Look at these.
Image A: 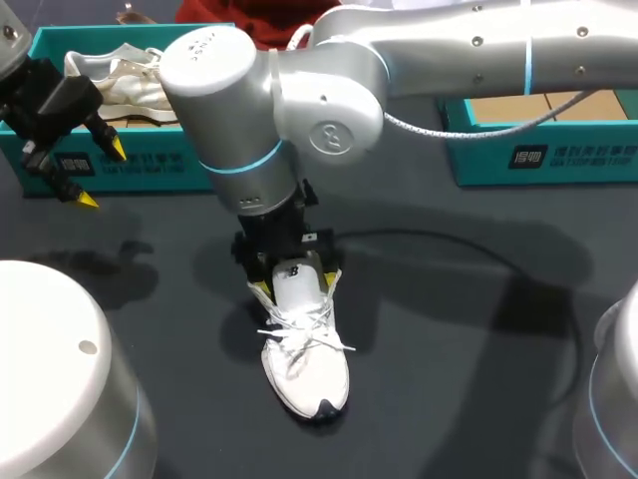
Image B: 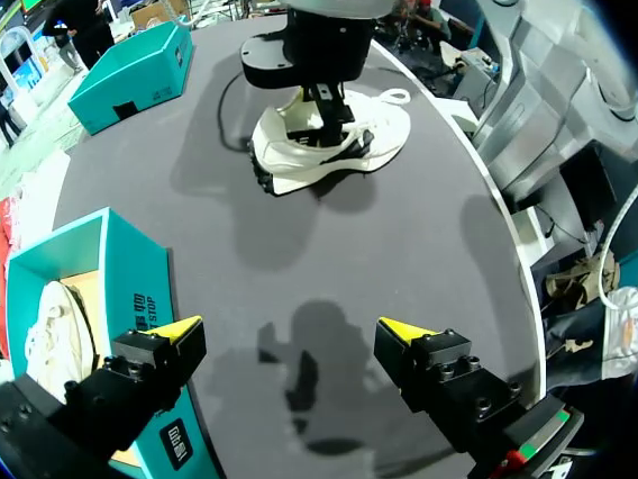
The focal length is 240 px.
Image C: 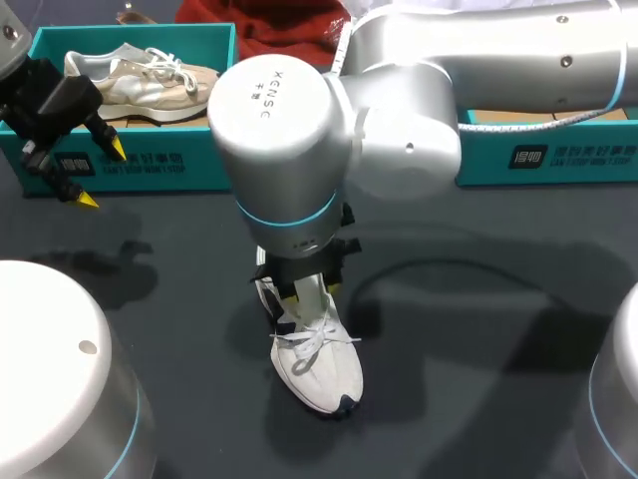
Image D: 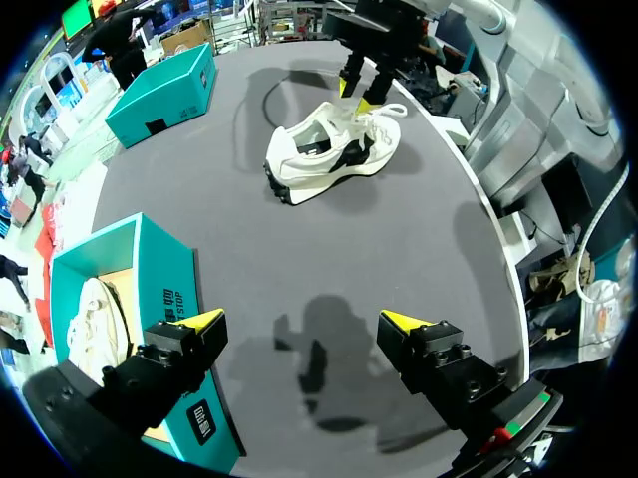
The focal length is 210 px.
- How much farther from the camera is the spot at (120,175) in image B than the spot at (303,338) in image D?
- 0.063 m
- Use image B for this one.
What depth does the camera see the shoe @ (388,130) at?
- 0.345 m
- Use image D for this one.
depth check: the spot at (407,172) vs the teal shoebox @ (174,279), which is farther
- the spot at (407,172)
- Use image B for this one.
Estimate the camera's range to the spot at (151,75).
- 0.332 m
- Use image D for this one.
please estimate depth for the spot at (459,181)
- 0.393 m
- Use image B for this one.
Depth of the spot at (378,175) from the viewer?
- 0.379 m
